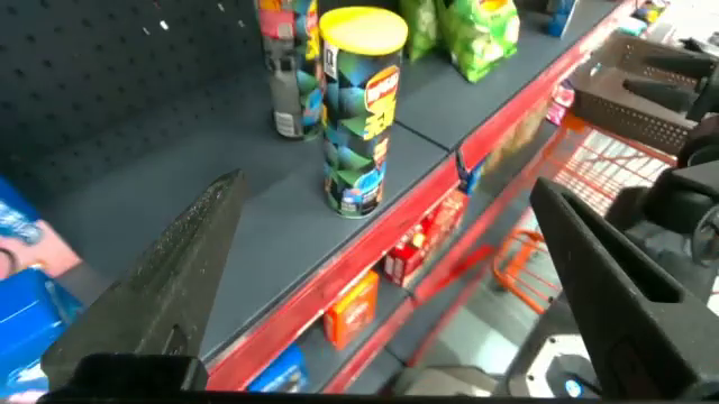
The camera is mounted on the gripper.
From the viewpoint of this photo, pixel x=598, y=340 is 8.9 cm away.
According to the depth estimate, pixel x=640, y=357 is 7.5 cm from the camera.
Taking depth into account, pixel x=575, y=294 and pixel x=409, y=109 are 52.0 cm apart.
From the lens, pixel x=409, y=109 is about 58.6 cm away.
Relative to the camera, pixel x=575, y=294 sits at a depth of 9.8 cm.
